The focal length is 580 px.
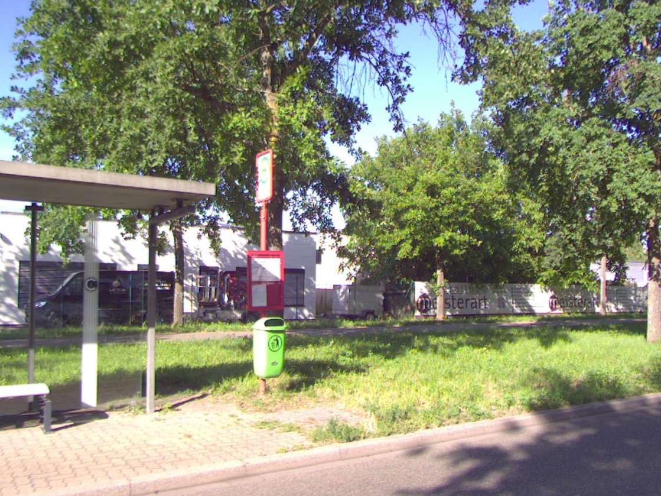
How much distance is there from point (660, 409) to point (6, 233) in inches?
917

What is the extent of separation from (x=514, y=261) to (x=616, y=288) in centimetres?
1151

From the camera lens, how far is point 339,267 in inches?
1300

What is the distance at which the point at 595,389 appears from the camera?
334 inches

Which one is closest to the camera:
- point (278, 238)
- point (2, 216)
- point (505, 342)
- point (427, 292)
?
point (278, 238)

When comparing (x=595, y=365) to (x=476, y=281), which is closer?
(x=595, y=365)

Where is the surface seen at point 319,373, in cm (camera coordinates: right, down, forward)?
(-17, 182, 870)

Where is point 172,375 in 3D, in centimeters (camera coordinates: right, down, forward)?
(-241, 186, 859)

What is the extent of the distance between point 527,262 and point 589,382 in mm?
30134

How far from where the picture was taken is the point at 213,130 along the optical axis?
24.4 feet

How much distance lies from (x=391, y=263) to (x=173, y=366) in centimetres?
2138

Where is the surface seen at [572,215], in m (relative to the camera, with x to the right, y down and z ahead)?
(6.08, -0.78, 15.39)

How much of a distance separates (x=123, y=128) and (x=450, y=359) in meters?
7.00

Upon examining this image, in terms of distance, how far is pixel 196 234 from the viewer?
23184 mm

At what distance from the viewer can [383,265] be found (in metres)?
29.9

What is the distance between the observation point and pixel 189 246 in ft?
90.1

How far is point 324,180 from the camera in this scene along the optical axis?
11.1 m

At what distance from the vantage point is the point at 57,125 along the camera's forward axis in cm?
813

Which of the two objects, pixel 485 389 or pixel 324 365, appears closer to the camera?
pixel 485 389

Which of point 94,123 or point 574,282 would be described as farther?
point 574,282

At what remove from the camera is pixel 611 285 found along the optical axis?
126ft

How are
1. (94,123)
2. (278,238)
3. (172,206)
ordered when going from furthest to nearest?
(278,238)
(94,123)
(172,206)

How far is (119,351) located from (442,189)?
16113 mm
